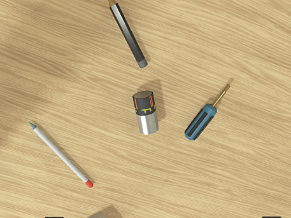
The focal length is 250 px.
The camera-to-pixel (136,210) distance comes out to 40 centimetres.
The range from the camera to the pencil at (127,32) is 27 centimetres.
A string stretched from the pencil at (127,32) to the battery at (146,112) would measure 10 centimetres.
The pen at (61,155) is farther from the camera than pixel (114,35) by 6 centimetres.
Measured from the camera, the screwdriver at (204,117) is 32 centimetres away.
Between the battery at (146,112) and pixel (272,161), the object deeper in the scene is pixel (272,161).
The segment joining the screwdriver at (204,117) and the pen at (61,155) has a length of 20 centimetres.
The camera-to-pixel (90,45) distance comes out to 29 centimetres.
